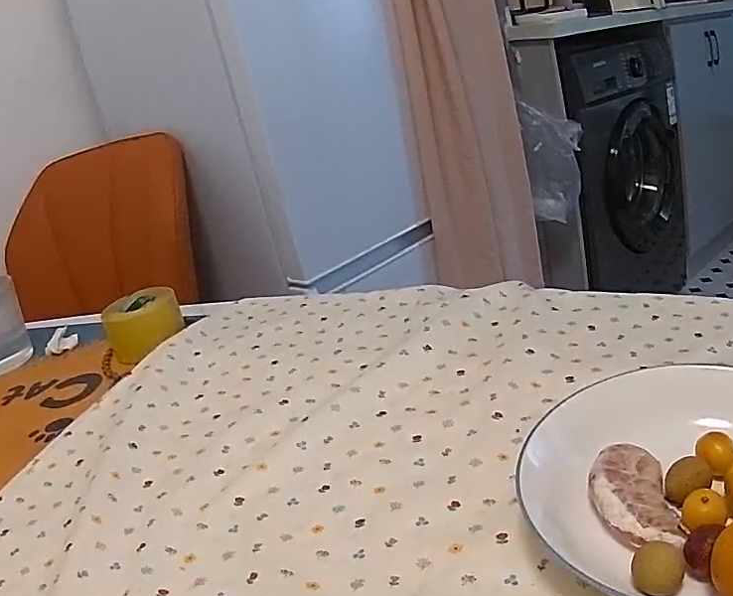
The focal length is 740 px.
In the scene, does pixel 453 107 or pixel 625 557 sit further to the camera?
pixel 453 107

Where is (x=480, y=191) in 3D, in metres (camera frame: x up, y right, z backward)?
(0.212, 0.221, -1.433)

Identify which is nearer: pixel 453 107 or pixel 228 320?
pixel 228 320

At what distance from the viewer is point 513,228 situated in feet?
4.902

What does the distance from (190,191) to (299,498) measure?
3.286 ft

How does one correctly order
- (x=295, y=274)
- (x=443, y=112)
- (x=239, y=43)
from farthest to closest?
1. (x=443, y=112)
2. (x=295, y=274)
3. (x=239, y=43)

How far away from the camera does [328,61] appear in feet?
4.047

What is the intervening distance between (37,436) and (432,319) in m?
0.372

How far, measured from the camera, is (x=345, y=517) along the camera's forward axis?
42.8 cm

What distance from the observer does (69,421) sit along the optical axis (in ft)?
2.087

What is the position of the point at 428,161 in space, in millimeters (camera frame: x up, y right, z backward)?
(262, 118, -1396)

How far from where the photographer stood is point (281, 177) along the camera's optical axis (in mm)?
1198

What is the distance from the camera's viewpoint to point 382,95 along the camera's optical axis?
4.338ft

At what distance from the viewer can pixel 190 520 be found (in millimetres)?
453

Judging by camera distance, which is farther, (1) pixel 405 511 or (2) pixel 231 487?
(2) pixel 231 487

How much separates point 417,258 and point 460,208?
0.131m

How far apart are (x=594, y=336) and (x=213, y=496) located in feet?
1.049

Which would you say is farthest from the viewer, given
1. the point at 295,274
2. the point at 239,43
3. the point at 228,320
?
the point at 295,274

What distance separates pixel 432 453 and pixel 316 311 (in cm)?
29.4

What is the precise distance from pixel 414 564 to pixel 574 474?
103mm

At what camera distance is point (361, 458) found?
19.01 inches

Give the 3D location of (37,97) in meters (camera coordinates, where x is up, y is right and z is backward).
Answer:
(0.443, -0.666, -1.402)

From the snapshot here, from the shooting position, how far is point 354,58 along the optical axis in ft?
4.161
